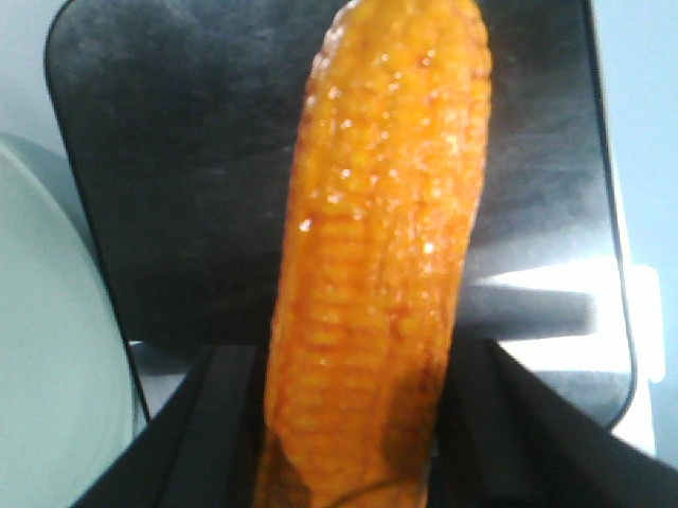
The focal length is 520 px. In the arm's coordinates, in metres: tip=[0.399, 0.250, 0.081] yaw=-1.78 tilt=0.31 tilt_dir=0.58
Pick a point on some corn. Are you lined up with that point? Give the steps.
Corn: pixel (387, 182)
Where the gripper would land: (349, 384)
Offset right in the picture ≈ 0.012 m
Offset up in the picture ≈ 0.045 m
Picture right, in the arm's axes = (cos(yaw), sin(yaw)) = (cos(-1.78), sin(-1.78)) = (-0.208, -0.978)
Picture up, in the arm's axes = (-sin(yaw), cos(yaw)) = (0.978, -0.208)
Move = offset right · picture right + offset up · picture up = 0.012 · (-0.208, -0.978) + 0.045 · (0.978, -0.208) = (0.042, -0.021) m
New position = tip + move = (0.399, 0.250) + (0.042, -0.021) = (0.441, 0.229) m
Distance to move = √(0.042² + (-0.021)²) = 0.047 m
Lined up (within 0.02 m)? 0.047 ≥ 0.02, so no
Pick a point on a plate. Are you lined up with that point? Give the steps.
Plate: pixel (67, 396)
Where the gripper would land: (349, 384)
Offset right in the picture ≈ -0.117 m
Offset up in the picture ≈ -0.032 m
Picture right, in the arm's axes = (cos(yaw), sin(yaw)) = (cos(-1.78), sin(-1.78)) = (-0.208, -0.978)
Picture up, in the arm's axes = (-sin(yaw), cos(yaw)) = (0.978, -0.208)
Move = offset right · picture right + offset up · picture up = -0.117 · (-0.208, -0.978) + (-0.032) · (0.978, -0.208) = (-0.007, 0.121) m
New position = tip + move = (0.399, 0.250) + (-0.007, 0.121) = (0.392, 0.371) m
Distance to move = √((-0.007)² + 0.121²) = 0.121 m
Lined up (within 0.02 m)? 0.121 ≥ 0.02, so no
